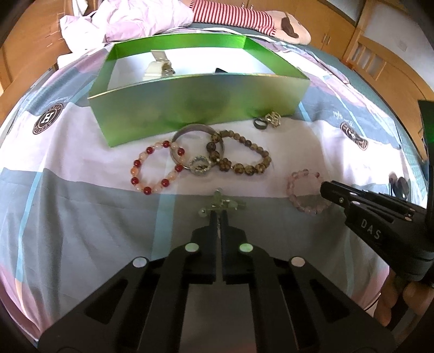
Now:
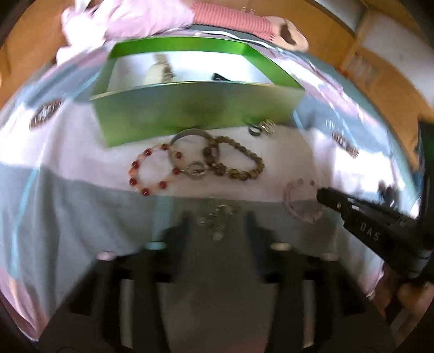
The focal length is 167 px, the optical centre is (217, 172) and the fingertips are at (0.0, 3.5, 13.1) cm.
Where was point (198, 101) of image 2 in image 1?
[201, 96]
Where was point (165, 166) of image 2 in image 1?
[167, 163]
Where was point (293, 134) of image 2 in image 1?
[300, 127]
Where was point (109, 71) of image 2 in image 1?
[110, 71]
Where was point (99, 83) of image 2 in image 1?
[99, 83]
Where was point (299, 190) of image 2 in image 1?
[305, 184]
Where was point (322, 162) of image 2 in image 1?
[331, 155]
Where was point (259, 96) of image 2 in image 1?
[262, 88]
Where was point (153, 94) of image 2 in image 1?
[153, 89]
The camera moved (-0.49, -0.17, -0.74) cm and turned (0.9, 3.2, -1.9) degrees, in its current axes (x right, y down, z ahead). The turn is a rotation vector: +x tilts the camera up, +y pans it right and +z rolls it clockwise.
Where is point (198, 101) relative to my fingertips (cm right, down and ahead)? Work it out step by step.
In image 1: (201, 96)
Lens distortion: small
Corrected for the turn = (201, 96) rotated by (-0.9, -3.2, 1.9) degrees = (194, 98)
Disparity in x = 194 - 198 = -4 px, too small to triangulate
Depth ≈ 16.6 cm
Right of the camera ≈ -1.9 cm
Down from the camera ≈ -7.5 cm
Offset = (right, down, depth) - fingertips = (-1.9, -7.5, 16.6) - (0.0, 3.5, 13.1) = (-1.9, -11.0, 3.5) cm
Is that point where the fingertips would close? no
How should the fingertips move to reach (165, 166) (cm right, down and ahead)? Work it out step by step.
In image 1: (167, 163)
Lens distortion: small
Corrected for the turn = (167, 163) rotated by (-0.9, -3.2, 1.9) degrees = (157, 164)
Disparity in x = 157 - 165 = -8 px, too small to triangulate
Depth ≈ 17.1 cm
Right of the camera = (x - centre x) · depth / focal length = (165 - 217) · 17.1 / 167 = -5.3 cm
Down from the camera = (y - centre y) · depth / focal length = (166 - 172) · 17.1 / 167 = -0.6 cm
Offset = (right, down, depth) - fingertips = (-5.3, -0.6, 17.1) - (0.0, 3.5, 13.1) = (-5.3, -4.1, 4.0) cm
Is that point where the fingertips would close? no
